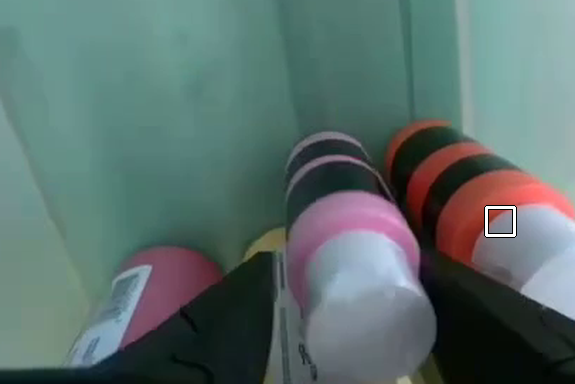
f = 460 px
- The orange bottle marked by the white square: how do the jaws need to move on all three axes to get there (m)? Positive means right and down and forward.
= +0.033, -0.012, +0.003
